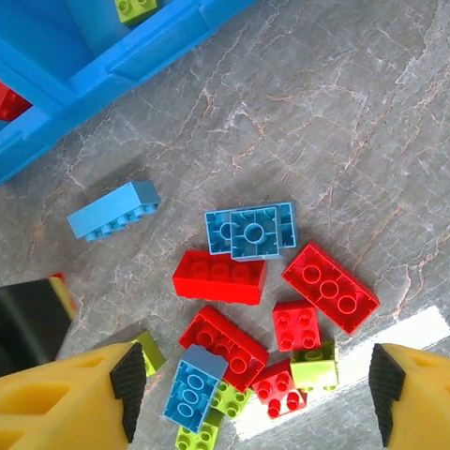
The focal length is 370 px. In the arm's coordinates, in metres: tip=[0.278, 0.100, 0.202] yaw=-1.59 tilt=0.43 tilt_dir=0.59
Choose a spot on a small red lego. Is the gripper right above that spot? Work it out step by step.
Small red lego: pixel (317, 277)
Going straight down, the gripper lands at: (316, 248)
Error right in the picture ≈ 0.000 m
Error up in the picture ≈ -0.022 m
Picture right, in the arm's axes = (cos(yaw), sin(yaw)) = (cos(-1.59), sin(-1.59)) = (-0.019, -1.000)
Picture up, in the arm's axes = (-sin(yaw), cos(yaw)) = (1.000, -0.019)
Move = error right * picture right + error up * picture up = 0.000 * (-0.019, -1.000) + (-0.022) * (1.000, -0.019) = (-0.022, 0.000) m
Goal = tip + move = (0.278, 0.100) + (-0.022, 0.000) = (0.256, 0.100) m
Distance to move = sqrt((-0.022)^2 + 0.000^2) = 0.022 m
Lined up (within 0.02 m)? 0.022 >= 0.02, so no
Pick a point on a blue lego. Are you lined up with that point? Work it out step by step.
Blue lego: pixel (135, 201)
Going straight down, the gripper lands at: (316, 248)
Error right in the picture ≈ -0.132 m
Error up in the picture ≈ 0.031 m
Picture right, in the arm's axes = (cos(yaw), sin(yaw)) = (cos(-1.59), sin(-1.59)) = (-0.019, -1.000)
Picture up, in the arm's axes = (-sin(yaw), cos(yaw)) = (1.000, -0.019)
Move = error right * picture right + error up * picture up = -0.132 * (-0.019, -1.000) + 0.031 * (1.000, -0.019) = (0.034, 0.131) m
Goal = tip + move = (0.278, 0.100) + (0.034, 0.131) = (0.312, 0.231) m
Distance to move = sqrt(0.034^2 + 0.131^2) = 0.135 m
Lined up (within 0.02 m)? 0.135 >= 0.02, so no
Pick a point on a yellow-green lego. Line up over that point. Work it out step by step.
Yellow-green lego: pixel (229, 400)
Going straight down, the gripper lands at: (316, 248)
Error right in the picture ≈ -0.069 m
Error up in the picture ≈ -0.130 m
Picture right, in the arm's axes = (cos(yaw), sin(yaw)) = (cos(-1.59), sin(-1.59)) = (-0.019, -1.000)
Picture up, in the arm's axes = (-sin(yaw), cos(yaw)) = (1.000, -0.019)
Move = error right * picture right + error up * picture up = -0.069 * (-0.019, -1.000) + (-0.130) * (1.000, -0.019) = (-0.129, 0.071) m
Goal = tip + move = (0.278, 0.100) + (-0.129, 0.071) = (0.149, 0.171) m
Distance to move = sqrt((-0.129)^2 + 0.071^2) = 0.147 m
Lined up before the move (within 0.02 m)? 0.147 >= 0.02, so no
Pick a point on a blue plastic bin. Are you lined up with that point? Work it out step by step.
Blue plastic bin: pixel (67, 53)
Going straight down, the gripper lands at: (316, 248)
Error right in the picture ≈ -0.177 m
Error up in the picture ≈ 0.138 m
Picture right, in the arm's axes = (cos(yaw), sin(yaw)) = (cos(-1.59), sin(-1.59)) = (-0.019, -1.000)
Picture up, in the arm's axes = (-sin(yaw), cos(yaw)) = (1.000, -0.019)
Move = error right * picture right + error up * picture up = -0.177 * (-0.019, -1.000) + 0.138 * (1.000, -0.019) = (0.141, 0.174) m
Goal = tip + move = (0.278, 0.100) + (0.141, 0.174) = (0.419, 0.274) m
Distance to move = sqrt(0.141^2 + 0.174^2) = 0.224 m
Lined up (within 0.02 m)? 0.224 >= 0.02, so no
